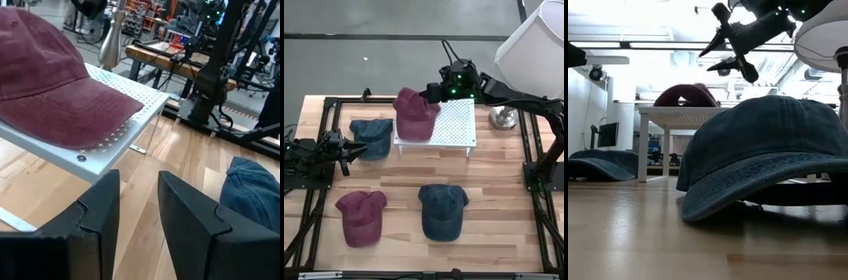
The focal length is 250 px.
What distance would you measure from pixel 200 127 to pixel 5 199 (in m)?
0.605

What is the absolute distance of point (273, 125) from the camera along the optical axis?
782mm

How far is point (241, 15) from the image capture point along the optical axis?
24.46 inches

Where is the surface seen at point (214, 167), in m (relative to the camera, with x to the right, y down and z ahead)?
(0.180, 0.068, 0.634)

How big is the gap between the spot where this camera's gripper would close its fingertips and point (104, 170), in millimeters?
139

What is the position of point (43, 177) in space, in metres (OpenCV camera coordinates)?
(-0.166, 0.063, 0.417)

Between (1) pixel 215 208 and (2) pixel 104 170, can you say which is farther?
(2) pixel 104 170

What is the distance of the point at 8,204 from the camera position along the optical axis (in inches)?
13.52

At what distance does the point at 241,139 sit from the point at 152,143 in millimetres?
314

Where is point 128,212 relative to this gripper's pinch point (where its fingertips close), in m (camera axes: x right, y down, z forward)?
(-0.019, 0.098, 0.304)

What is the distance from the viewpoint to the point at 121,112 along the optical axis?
286mm

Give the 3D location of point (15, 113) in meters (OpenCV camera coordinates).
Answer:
(-0.121, -0.026, 0.235)

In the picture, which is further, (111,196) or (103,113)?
(103,113)

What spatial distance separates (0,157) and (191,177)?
38.9cm

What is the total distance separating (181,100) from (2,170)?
2.133 feet

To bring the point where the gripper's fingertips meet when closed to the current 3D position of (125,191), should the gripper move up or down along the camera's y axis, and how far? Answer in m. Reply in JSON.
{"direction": "down", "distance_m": 0.074}

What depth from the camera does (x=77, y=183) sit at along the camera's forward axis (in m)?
0.432

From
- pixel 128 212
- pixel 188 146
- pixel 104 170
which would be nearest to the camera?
pixel 104 170

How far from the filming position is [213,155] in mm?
685

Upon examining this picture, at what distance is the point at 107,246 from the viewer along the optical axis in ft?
0.225

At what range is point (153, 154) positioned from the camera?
23.64 inches

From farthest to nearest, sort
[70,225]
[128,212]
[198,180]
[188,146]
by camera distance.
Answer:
[188,146] → [198,180] → [128,212] → [70,225]

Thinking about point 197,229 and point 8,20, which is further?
point 8,20

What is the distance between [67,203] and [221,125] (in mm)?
589

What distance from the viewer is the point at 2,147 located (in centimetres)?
45.2

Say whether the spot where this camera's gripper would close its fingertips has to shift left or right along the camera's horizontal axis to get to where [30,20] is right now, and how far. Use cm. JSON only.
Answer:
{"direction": "left", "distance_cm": 12.8}

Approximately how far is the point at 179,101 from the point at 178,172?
40.2 cm
